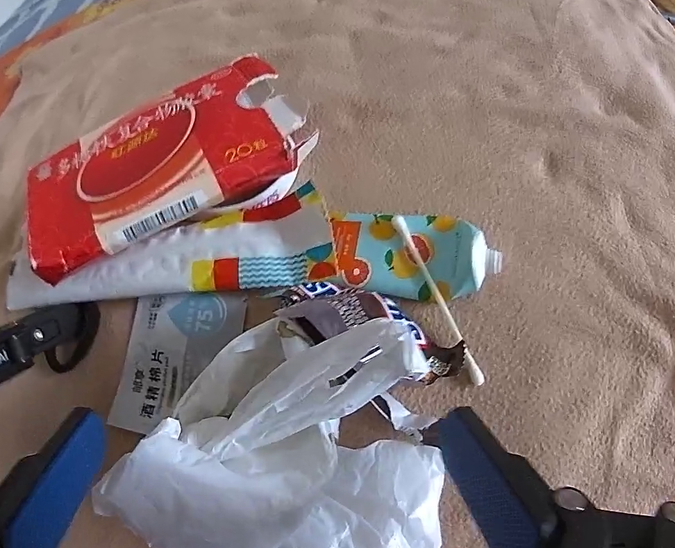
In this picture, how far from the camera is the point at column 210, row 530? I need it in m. 0.100 m.
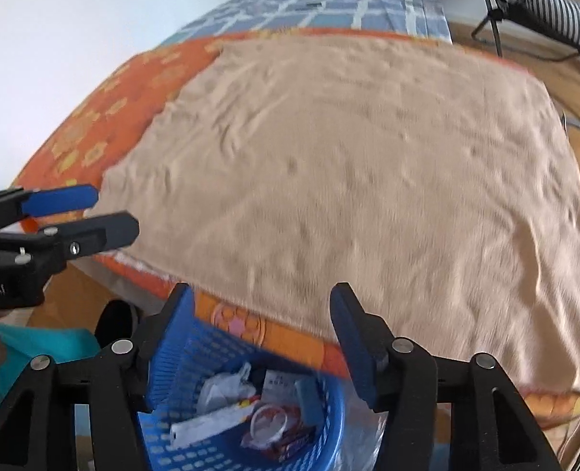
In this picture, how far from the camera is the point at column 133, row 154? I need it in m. 0.401 m.
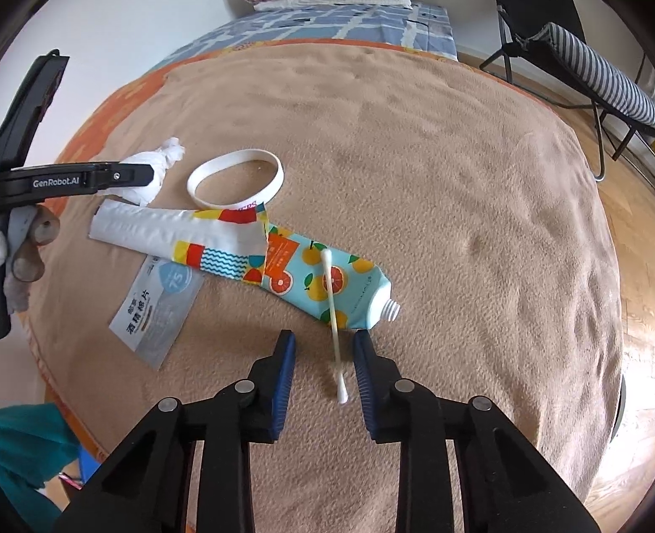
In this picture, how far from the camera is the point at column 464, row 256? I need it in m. 0.138 m.
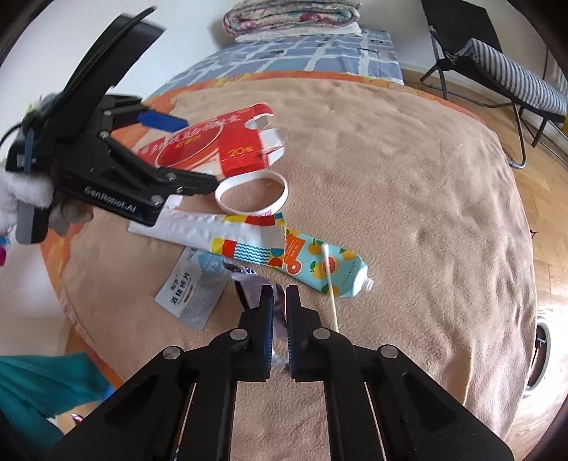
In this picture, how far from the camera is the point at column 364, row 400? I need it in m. 0.042 m.
